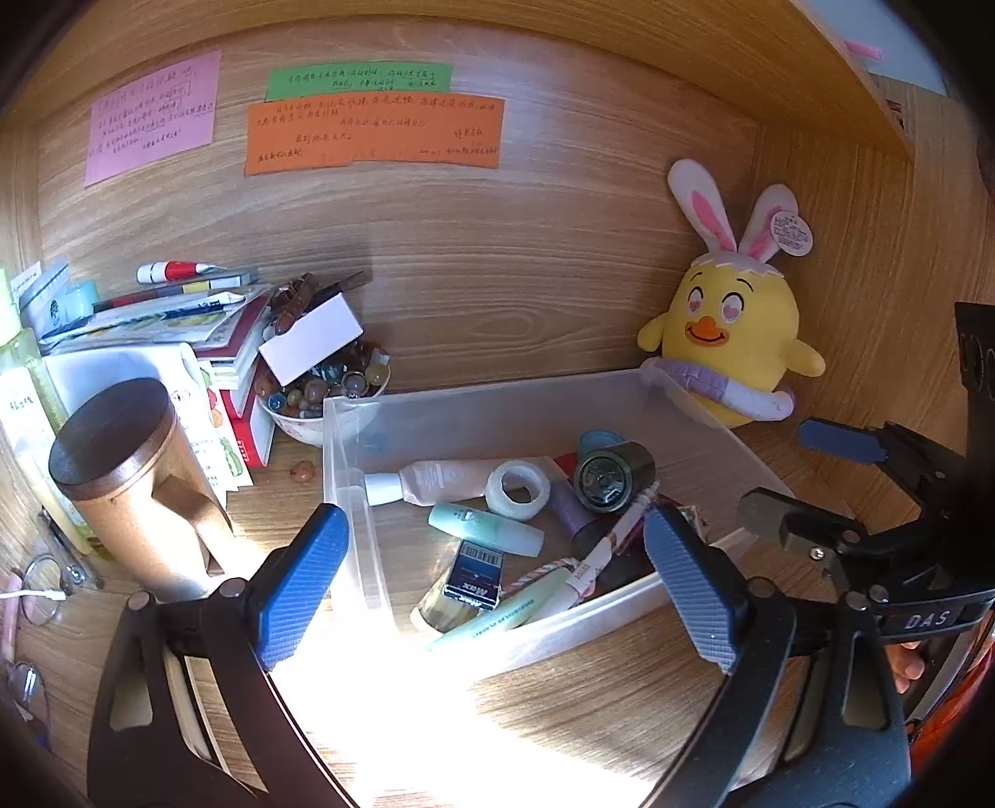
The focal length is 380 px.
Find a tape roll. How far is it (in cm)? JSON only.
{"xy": [523, 472], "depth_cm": 24.5}
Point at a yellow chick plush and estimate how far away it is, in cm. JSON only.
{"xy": [727, 335], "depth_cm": 29.9}
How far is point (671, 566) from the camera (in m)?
0.087
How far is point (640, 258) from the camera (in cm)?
36.8
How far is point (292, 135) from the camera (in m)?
0.208
